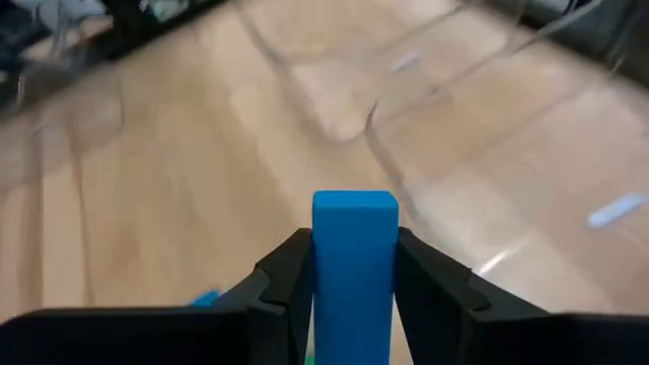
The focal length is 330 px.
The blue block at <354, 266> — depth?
9.7 cm
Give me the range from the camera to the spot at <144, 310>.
3.5 cm
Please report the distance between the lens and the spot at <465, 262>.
23.4 cm
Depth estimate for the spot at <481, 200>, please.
25.5 cm
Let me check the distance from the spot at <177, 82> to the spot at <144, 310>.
46.5 cm
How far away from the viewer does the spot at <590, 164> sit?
24.9 cm
